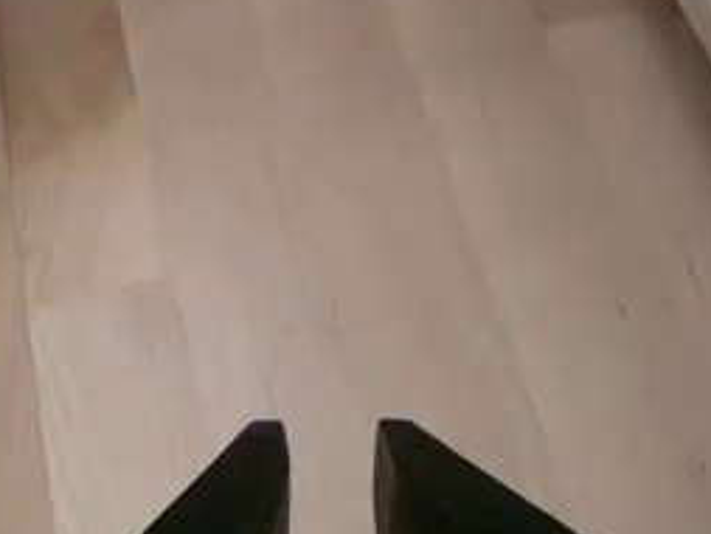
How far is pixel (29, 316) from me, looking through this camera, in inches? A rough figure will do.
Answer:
Its depth is about 11 inches.
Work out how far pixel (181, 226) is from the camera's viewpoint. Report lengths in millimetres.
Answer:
The depth is 287 millimetres.
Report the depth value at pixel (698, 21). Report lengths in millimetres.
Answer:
275 millimetres or so.
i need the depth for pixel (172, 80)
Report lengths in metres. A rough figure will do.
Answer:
The depth is 0.31 metres.
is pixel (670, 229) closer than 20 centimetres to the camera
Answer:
Nope
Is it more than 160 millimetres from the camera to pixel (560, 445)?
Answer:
Yep
